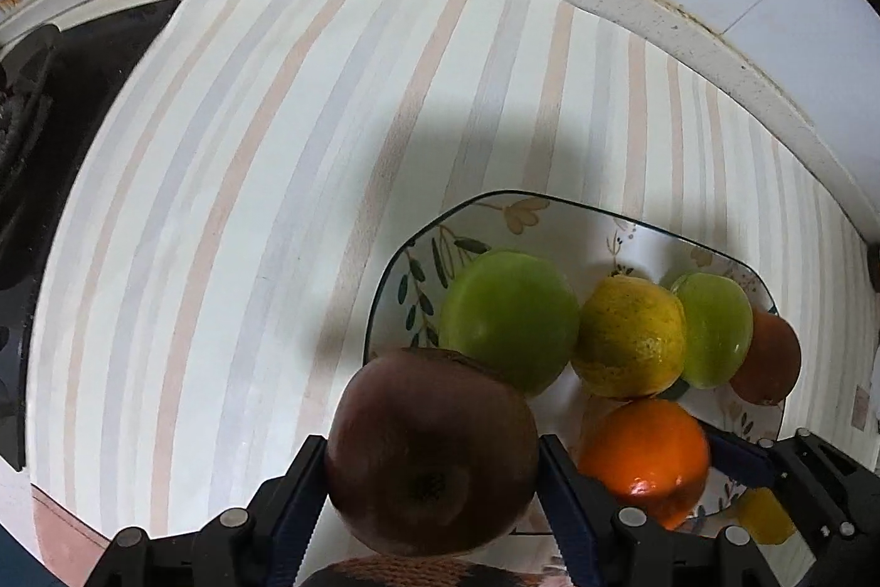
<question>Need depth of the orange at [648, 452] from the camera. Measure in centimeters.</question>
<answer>~11.7 cm.</answer>
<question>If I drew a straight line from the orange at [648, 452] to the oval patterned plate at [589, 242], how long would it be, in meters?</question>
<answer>~0.107 m.</answer>
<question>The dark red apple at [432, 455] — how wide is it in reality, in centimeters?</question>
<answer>~5.6 cm.</answer>
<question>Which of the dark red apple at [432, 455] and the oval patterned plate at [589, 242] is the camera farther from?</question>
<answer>The oval patterned plate.</answer>
